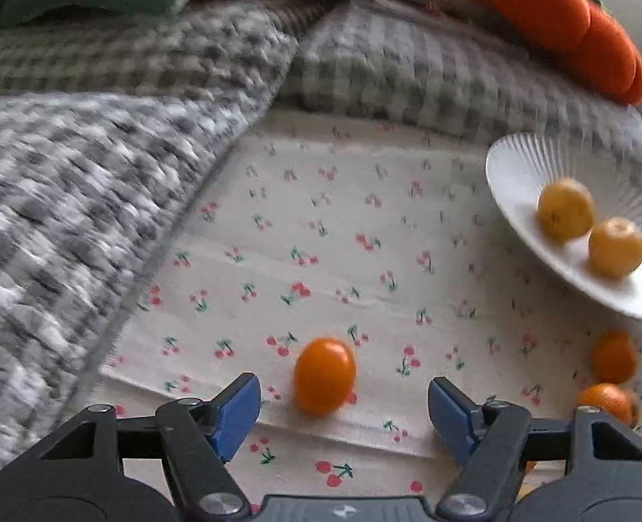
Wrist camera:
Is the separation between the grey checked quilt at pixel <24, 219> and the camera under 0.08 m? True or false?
false

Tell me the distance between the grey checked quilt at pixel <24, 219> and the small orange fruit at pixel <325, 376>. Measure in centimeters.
I get 18.1 cm.

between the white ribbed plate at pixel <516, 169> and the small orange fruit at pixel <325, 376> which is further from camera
Looks like the white ribbed plate.

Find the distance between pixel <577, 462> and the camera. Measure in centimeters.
It's about 6.0 cm away.

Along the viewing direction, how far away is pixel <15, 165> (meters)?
0.199 m, roughly.

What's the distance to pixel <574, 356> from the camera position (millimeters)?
That's 237 mm.

